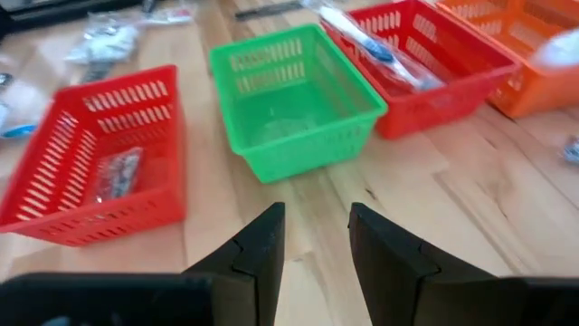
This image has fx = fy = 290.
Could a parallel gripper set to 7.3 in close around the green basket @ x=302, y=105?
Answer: Yes.
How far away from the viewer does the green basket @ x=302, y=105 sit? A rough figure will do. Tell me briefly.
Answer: The z-distance from the camera to the green basket @ x=302, y=105 is 30 cm.
